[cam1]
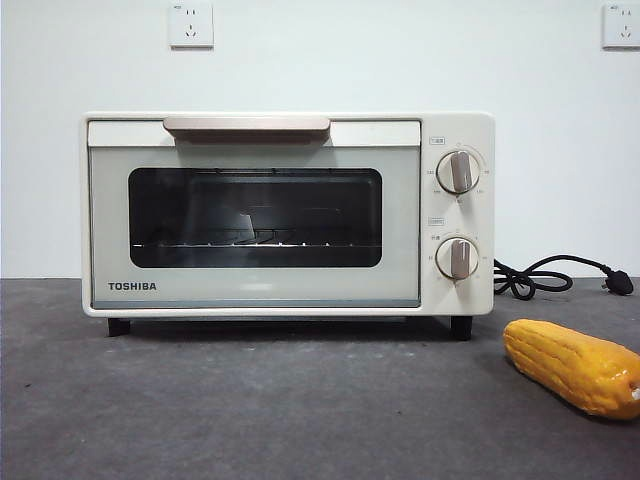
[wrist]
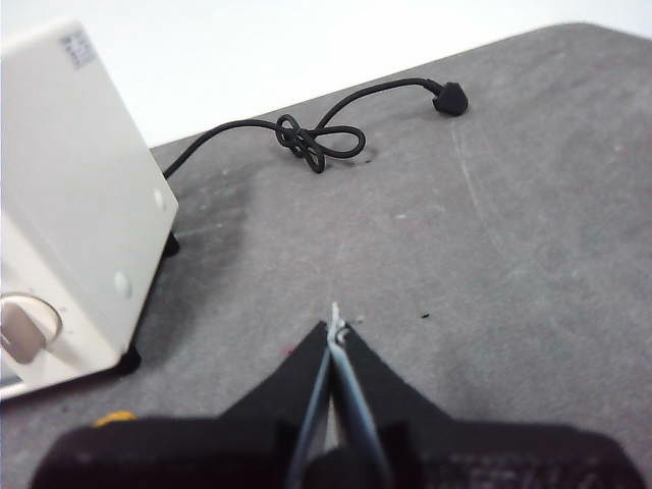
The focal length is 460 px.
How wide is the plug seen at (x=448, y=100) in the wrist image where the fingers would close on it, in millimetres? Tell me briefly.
The plug seen at (x=448, y=100) in the wrist image: about 37 mm.
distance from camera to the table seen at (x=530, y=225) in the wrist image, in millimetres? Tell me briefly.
The camera is 333 mm from the table seen at (x=530, y=225) in the wrist image.
